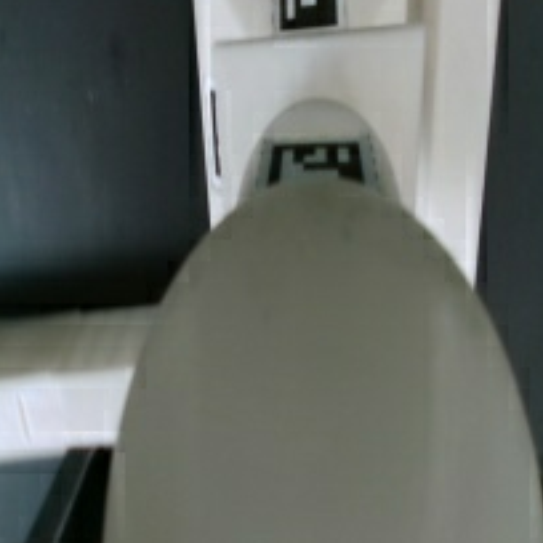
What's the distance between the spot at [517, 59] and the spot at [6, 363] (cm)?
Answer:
Roughly 22.5 centimetres.
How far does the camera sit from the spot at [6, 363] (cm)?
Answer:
Roughly 17.8 centimetres.
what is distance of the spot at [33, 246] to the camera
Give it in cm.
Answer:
Roughly 19.1 centimetres.
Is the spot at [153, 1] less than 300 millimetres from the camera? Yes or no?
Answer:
Yes.
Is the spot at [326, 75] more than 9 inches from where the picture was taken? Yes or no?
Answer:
No.
